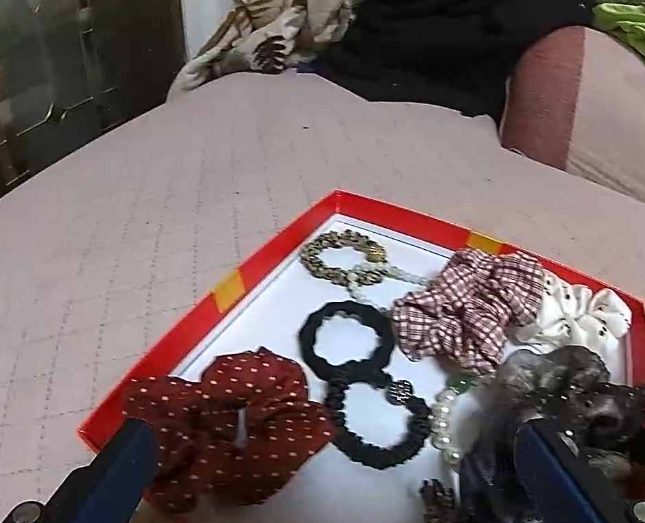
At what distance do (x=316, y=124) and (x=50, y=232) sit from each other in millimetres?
352

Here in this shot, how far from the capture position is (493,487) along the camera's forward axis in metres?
0.143

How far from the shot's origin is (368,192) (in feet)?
1.342

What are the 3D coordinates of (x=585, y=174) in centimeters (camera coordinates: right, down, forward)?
(37.0, -13.1, 50.6)

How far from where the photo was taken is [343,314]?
0.260 meters

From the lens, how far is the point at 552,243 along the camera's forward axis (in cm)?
35.1

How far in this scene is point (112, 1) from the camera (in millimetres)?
781

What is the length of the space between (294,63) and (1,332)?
0.661 meters

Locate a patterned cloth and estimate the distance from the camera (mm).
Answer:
[299, 0], 649 mm

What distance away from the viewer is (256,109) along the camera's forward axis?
59.3 cm

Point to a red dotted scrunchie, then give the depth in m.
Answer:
(231,430), 0.171 m

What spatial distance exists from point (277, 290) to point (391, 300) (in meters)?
0.076

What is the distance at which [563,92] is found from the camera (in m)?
0.486

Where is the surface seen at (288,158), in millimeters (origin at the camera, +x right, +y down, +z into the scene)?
(-39, -116, 465)

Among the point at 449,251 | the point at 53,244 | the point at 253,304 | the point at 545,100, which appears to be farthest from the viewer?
the point at 545,100

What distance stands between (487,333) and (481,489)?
84 mm

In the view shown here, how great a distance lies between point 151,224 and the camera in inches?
14.37

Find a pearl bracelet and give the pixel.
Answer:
(446, 424)

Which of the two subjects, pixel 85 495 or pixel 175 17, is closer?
pixel 85 495

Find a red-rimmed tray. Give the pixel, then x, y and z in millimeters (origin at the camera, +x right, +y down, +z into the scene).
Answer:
(271,252), at (-35, -7, 292)

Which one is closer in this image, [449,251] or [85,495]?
[85,495]
